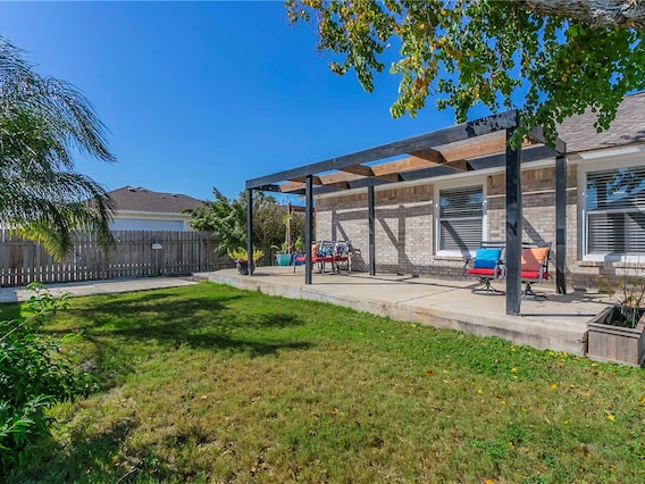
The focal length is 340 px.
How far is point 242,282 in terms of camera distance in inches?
372

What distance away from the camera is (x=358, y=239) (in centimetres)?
1134

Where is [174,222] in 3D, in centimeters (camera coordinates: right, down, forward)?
(-837, -112, 1950)

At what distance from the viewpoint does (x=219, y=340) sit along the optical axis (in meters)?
4.76

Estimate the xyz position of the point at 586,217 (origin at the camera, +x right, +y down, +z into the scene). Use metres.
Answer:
(5.33, -0.49, 6.94)

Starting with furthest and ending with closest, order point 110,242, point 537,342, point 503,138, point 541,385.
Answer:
point 110,242
point 503,138
point 537,342
point 541,385

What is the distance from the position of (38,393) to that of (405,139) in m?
5.38

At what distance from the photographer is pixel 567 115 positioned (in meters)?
3.38

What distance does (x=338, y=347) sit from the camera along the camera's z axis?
4.41 m

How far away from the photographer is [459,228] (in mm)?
8902

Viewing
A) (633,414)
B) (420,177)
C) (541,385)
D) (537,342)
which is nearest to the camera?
(633,414)

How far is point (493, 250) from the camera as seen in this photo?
669 cm

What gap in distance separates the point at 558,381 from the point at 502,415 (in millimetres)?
1051

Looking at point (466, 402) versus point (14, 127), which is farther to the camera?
point (14, 127)

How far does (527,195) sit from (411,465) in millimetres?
7179

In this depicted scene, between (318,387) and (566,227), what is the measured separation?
20.2ft

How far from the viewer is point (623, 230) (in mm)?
6577

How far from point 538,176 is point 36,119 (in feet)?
29.9

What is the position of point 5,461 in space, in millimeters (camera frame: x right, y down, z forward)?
(-1660, 1150, 1810)

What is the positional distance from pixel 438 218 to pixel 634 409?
268 inches

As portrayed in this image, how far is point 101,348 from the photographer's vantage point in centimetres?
452

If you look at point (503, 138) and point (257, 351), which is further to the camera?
point (503, 138)
